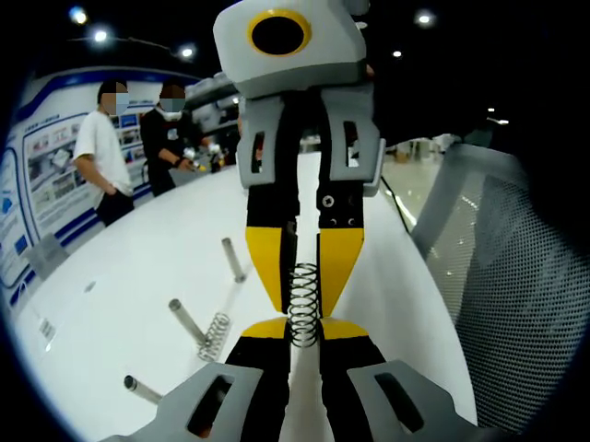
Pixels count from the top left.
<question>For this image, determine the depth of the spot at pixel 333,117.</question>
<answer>roughly 9.0cm</answer>
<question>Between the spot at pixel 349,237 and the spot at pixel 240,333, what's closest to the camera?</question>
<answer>the spot at pixel 349,237</answer>
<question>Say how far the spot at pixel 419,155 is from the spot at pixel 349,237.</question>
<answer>roughly 485.6cm</answer>
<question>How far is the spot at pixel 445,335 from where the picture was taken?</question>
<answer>roughly 11.7cm</answer>
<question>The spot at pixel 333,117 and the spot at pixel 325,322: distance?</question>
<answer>roughly 10.9cm</answer>
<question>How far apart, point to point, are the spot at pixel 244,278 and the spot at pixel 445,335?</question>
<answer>roughly 23.3cm</answer>
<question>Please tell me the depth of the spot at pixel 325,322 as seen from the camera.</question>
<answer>roughly 9.5cm</answer>
